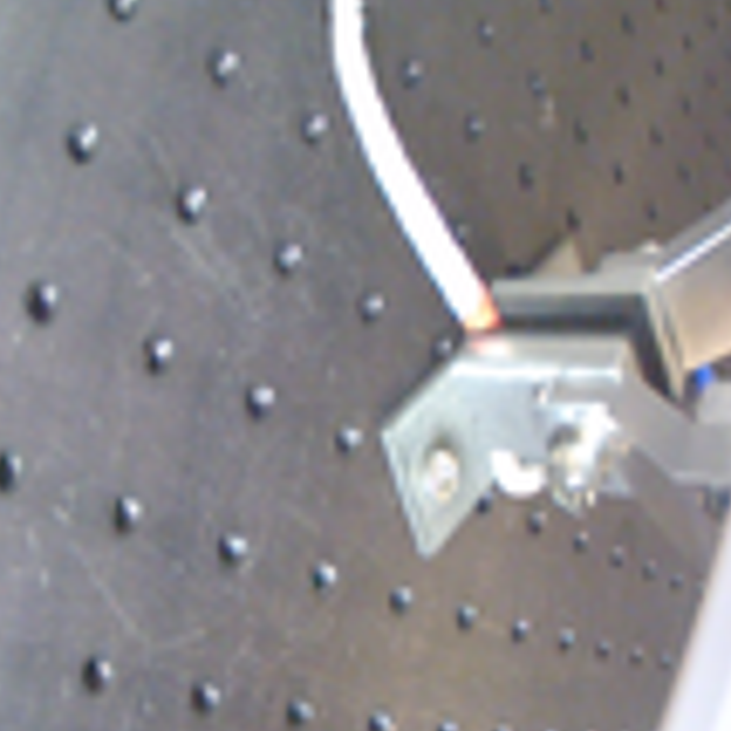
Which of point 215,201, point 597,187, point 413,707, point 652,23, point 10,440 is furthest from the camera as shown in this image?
point 652,23

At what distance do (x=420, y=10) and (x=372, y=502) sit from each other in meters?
0.10

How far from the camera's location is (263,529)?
0.15 m

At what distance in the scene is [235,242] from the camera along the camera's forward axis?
0.493 ft

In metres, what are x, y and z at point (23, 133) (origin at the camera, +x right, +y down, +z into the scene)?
(-0.064, -0.033, 0.122)

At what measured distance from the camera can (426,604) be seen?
7.19 inches

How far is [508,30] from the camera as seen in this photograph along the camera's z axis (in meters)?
0.21

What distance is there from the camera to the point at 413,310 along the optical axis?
0.595ft

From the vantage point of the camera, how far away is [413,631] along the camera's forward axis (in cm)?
18.0

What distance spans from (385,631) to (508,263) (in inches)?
3.43

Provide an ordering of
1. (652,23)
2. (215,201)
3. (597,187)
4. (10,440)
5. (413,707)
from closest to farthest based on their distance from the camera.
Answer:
(10,440)
(215,201)
(413,707)
(597,187)
(652,23)

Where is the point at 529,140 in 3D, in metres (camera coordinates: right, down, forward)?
(0.051, -0.052, 0.214)

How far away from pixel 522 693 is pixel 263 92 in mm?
150

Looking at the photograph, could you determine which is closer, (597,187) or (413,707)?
(413,707)

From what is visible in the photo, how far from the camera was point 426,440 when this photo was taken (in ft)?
0.59

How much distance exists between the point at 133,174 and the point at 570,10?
165 millimetres

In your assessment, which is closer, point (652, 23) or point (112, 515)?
point (112, 515)

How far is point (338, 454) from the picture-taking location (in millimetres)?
166

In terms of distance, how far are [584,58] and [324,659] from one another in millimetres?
176

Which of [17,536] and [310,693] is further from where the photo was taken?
[310,693]

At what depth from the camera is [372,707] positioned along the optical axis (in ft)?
0.56

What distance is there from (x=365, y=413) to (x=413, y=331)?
0.072 feet

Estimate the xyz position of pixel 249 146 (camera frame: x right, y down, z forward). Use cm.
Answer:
(-2.5, -3.6, 15.3)
